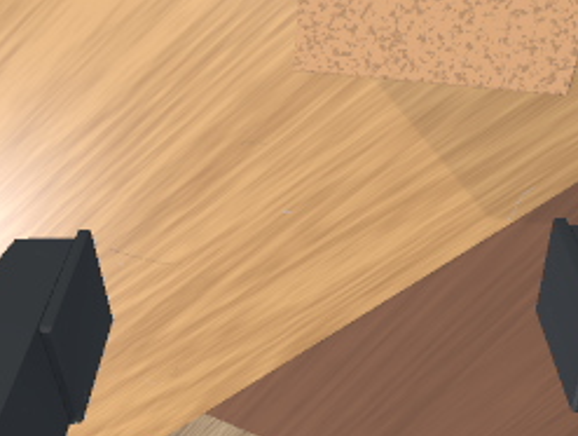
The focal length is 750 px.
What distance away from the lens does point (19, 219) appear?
303 mm

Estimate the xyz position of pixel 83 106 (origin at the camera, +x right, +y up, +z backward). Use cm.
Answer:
(-7.4, 4.0, -27.0)

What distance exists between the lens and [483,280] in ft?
1.021

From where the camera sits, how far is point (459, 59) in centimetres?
18.8

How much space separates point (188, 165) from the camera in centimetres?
28.3

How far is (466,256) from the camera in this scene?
30.4cm

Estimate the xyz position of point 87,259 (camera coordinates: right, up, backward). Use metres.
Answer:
(-0.023, -0.005, -0.087)

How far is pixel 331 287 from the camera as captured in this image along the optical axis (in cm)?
31.7

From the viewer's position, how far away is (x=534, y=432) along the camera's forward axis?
369 mm

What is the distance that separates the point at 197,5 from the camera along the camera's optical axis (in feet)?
0.802

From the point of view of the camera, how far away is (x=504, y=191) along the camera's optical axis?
282mm
